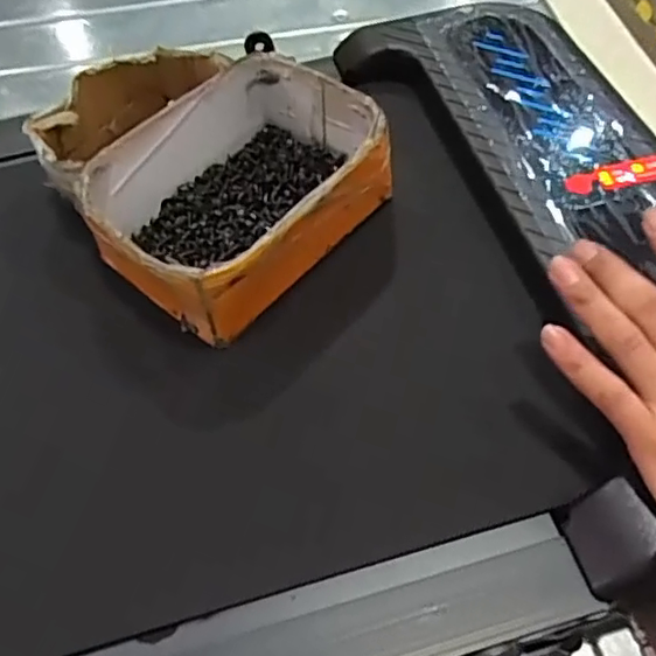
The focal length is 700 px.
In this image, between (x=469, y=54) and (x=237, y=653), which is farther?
(x=469, y=54)

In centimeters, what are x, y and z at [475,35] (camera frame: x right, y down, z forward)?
(12.5, -24.7, 59.0)

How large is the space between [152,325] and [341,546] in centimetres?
18.6

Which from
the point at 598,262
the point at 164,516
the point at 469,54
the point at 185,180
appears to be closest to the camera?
the point at 598,262

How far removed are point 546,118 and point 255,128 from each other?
0.22 metres

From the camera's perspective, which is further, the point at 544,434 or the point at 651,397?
the point at 544,434

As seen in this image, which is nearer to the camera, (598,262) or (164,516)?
(598,262)

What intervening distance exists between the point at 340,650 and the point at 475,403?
0.16 metres

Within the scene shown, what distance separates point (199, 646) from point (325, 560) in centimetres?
10.8

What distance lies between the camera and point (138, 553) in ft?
1.39

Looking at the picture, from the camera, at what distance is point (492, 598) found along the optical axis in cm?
34.7

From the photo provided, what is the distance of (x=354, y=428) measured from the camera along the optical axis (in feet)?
1.46

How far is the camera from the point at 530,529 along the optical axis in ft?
1.19

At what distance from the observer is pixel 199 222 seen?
0.49 m

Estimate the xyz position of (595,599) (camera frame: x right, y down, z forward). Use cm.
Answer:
(13.1, 13.3, 34.1)

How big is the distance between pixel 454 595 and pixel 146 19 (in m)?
0.77

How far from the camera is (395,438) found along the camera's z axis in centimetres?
43.8

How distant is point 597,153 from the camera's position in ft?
1.60

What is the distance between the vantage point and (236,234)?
48.4 centimetres

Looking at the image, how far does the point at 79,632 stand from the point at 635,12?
253.1 centimetres

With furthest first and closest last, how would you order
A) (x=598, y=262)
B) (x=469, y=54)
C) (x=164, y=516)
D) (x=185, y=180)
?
(x=469, y=54)
(x=185, y=180)
(x=164, y=516)
(x=598, y=262)

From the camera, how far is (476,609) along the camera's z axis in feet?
1.13

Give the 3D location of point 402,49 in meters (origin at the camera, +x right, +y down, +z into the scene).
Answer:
(0.062, -0.232, 0.581)
